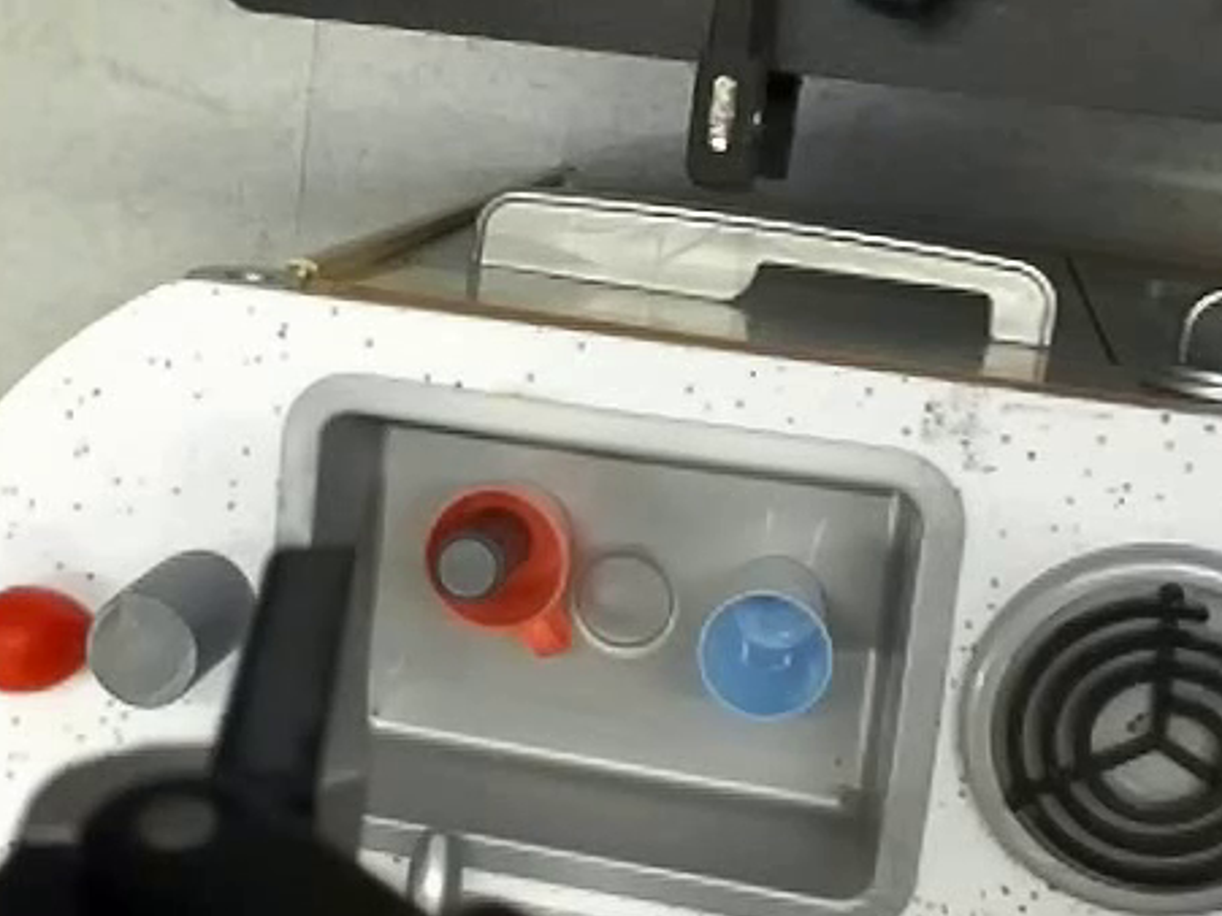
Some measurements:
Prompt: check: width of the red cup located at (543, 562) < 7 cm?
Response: Yep

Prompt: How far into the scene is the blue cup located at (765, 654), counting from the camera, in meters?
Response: 0.710 m

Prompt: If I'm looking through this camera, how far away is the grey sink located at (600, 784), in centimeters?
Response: 79.7 cm

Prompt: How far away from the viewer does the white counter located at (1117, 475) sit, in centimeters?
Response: 68.0 cm

